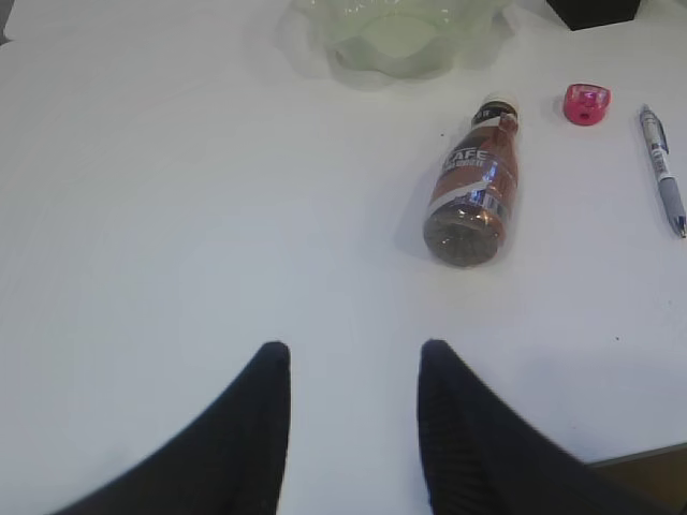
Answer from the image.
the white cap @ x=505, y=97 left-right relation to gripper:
right
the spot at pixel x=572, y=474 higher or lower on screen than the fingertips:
lower
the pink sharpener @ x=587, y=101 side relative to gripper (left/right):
right
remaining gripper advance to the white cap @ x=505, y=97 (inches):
14.4
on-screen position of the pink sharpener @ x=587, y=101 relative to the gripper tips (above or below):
above
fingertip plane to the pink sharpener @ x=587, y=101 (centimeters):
38.6
